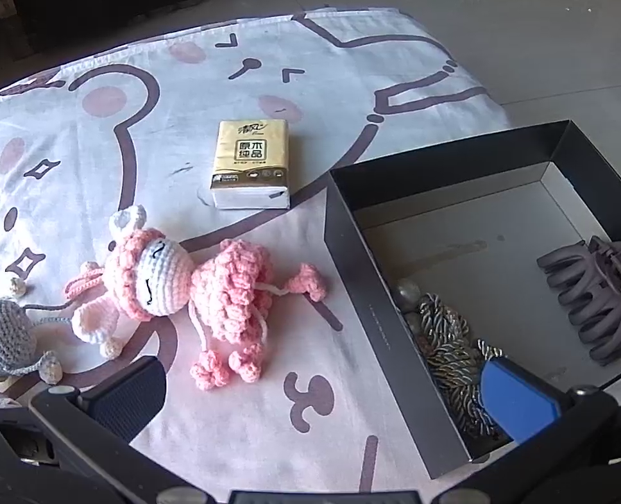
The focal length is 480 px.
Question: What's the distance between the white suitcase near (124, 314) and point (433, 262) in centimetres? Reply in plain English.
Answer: I can't find the white suitcase in this picture.

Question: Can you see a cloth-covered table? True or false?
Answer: true

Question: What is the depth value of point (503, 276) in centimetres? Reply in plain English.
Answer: It's 31.0 cm away.

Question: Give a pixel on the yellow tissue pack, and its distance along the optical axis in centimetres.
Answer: (253, 165), 33.3 cm

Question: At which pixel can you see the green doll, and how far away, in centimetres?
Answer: I don't see the green doll anywhere in the frame.

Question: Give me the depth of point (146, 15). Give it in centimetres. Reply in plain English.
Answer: Somewhere near 83.3 cm.

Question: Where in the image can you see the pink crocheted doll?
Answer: (190, 288)

